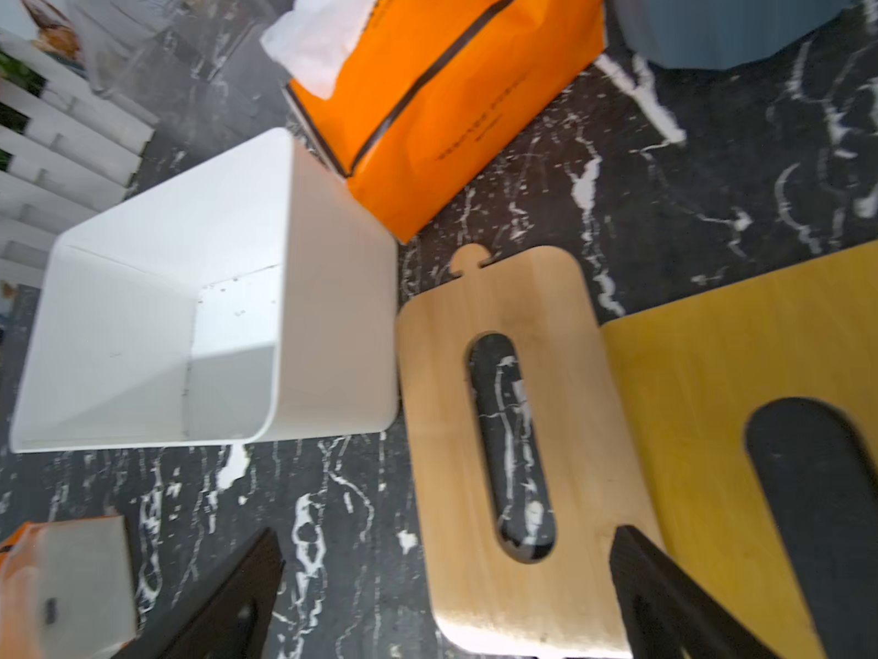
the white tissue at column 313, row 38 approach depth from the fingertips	175mm
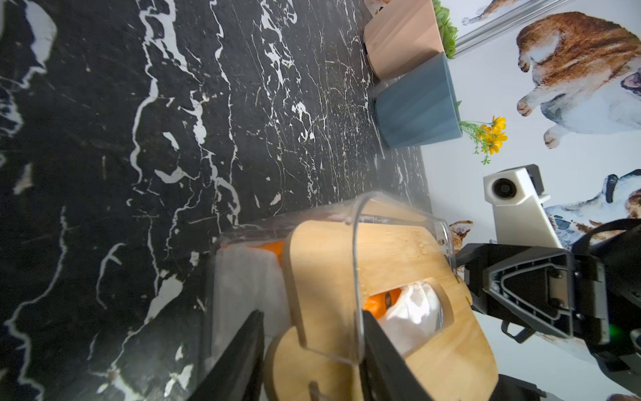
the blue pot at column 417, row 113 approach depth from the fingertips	321mm
